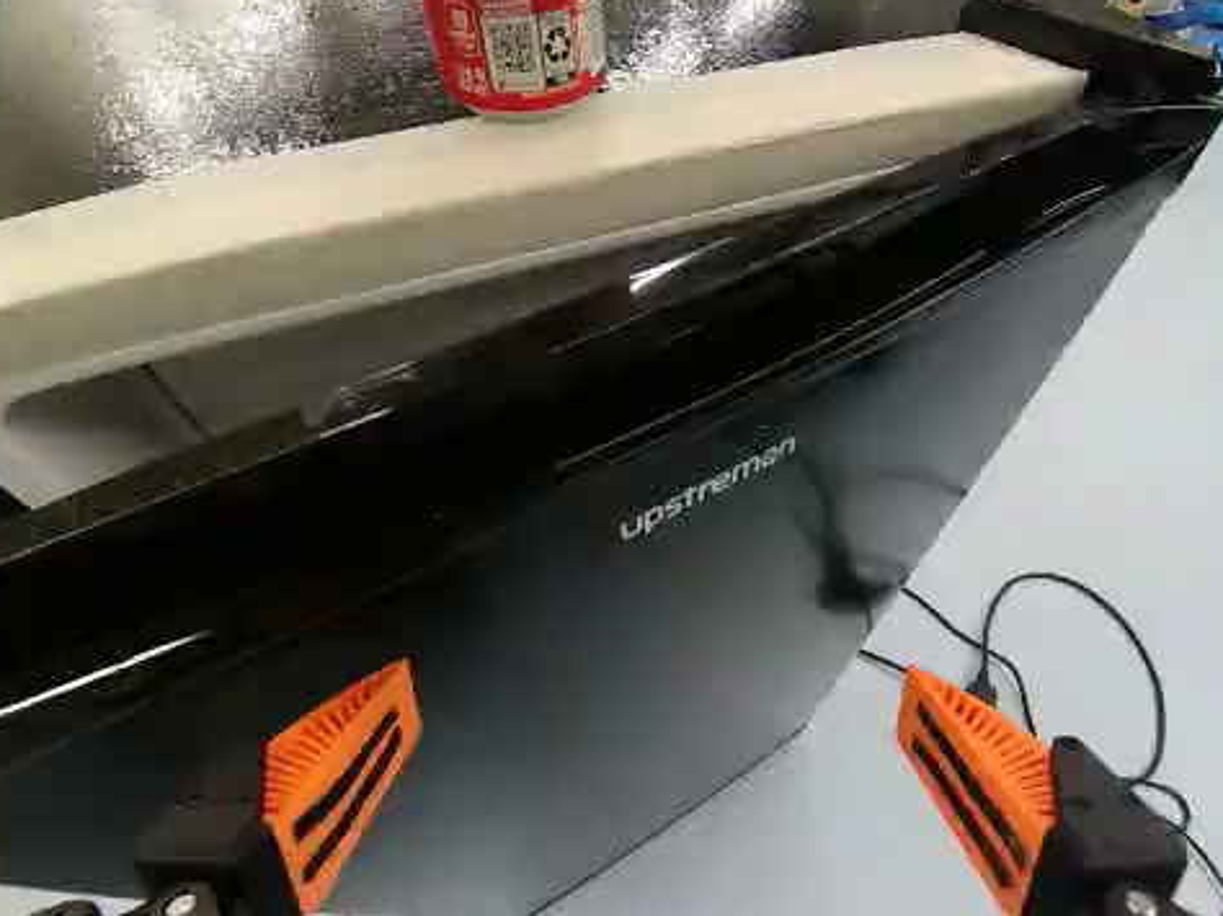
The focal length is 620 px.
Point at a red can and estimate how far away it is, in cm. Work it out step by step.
Pixel: (507, 3)
Edges: (424, 13), (600, 3)
Span in the image = √((600 − 424)² + (13 − 3)²) = 176 px
Real span ≈ 5.5 cm
Depth = focal length × real span / span in the image = 620 × 5.5 / 176 = 19.4 cm
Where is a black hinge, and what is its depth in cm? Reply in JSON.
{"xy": [1092, 42], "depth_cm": 22.6}
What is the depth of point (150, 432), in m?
0.215
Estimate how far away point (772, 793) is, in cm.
85.6
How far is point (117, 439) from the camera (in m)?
0.211
